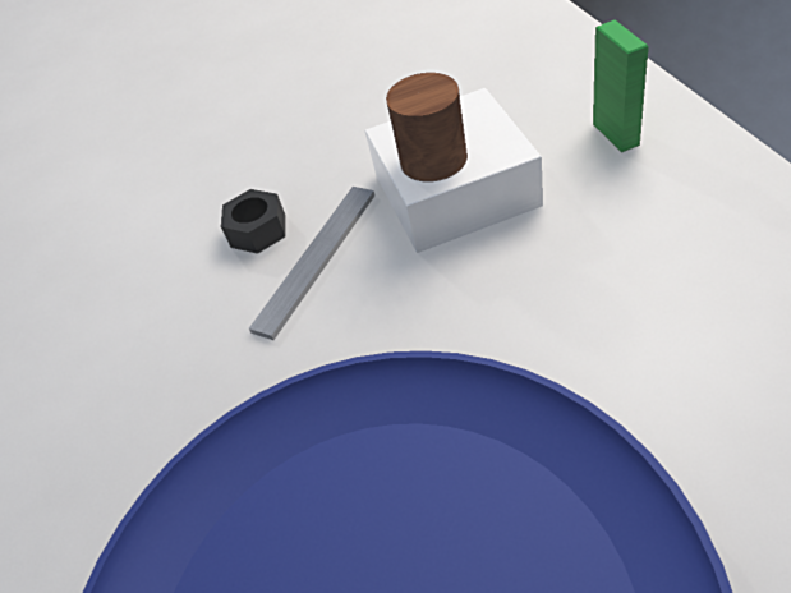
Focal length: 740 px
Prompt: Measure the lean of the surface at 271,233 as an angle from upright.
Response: 0°

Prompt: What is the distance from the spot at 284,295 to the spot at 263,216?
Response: 52 mm

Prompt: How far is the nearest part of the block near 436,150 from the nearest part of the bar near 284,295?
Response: 6 mm

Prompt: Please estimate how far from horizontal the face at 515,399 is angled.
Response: 28°

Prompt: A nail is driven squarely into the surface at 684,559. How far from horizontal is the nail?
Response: 59°

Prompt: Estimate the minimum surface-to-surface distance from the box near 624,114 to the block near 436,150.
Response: 56 mm

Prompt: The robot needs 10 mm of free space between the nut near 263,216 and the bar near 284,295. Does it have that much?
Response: Yes

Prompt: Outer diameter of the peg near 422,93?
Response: 36 mm

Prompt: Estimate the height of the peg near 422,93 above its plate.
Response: 41 mm

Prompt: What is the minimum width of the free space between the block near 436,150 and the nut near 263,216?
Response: 58 mm

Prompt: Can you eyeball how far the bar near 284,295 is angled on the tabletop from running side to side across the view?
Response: 63°

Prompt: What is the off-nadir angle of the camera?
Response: 42°

